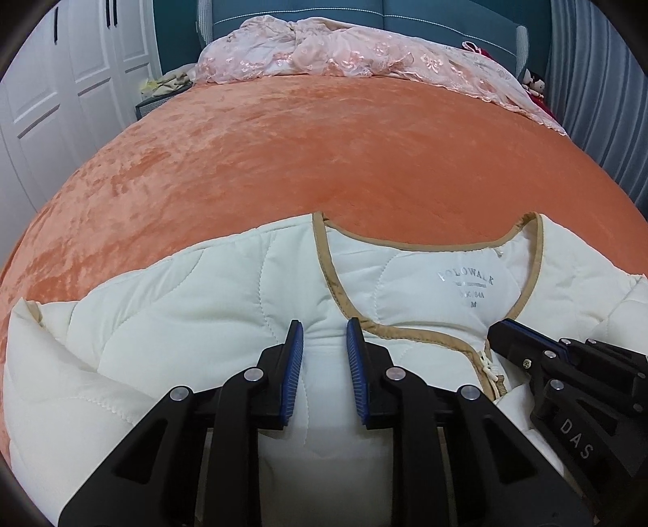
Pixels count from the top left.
Query: hey which is further back, the spot at (x=482, y=305) or the spot at (x=452, y=88)
(A) the spot at (x=482, y=305)
(B) the spot at (x=452, y=88)
Result: (B) the spot at (x=452, y=88)
Query: Taking depth into account, what's the distance between the spot at (x=210, y=97) and the spot at (x=452, y=88)?
(A) 41.8 centimetres
(B) 84.2 centimetres
Result: (B) 84.2 centimetres
Query: How far from the camera would you say the spot at (x=234, y=159) is?
(A) 33.3 centimetres
(B) 16.9 centimetres
(C) 46.8 centimetres
(D) 23.7 centimetres
Result: (D) 23.7 centimetres
Query: Give the depth of the spot at (x=314, y=402) relative to the camera.
(A) 9.1 centimetres
(B) 4.6 centimetres
(C) 12.8 centimetres
(D) 6.5 centimetres
Result: (A) 9.1 centimetres
Query: depth from camera for the spot at (x=199, y=79)
(A) 72.6 centimetres
(B) 117.7 centimetres
Result: (A) 72.6 centimetres
